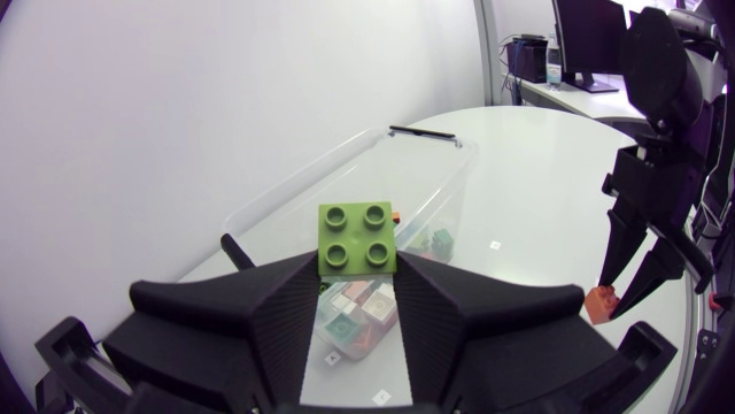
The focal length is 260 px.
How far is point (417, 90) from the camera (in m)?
0.90
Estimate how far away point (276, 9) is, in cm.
47.1
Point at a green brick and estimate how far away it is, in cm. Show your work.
Location: (357, 239)
Endpoints: (317, 242), (394, 240)
Apparent size = √((394 - 317)² + (242 - 240)²) = 77 px
True size ≈ 3.1 cm
Depth = focal length · true size / apparent size = 260 · 3.1 / 77 = 10.5 cm
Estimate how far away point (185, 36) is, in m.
0.36
